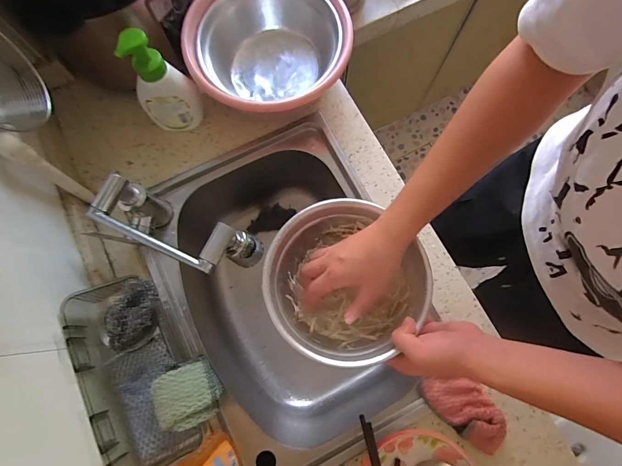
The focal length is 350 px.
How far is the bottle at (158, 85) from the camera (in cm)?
58.0
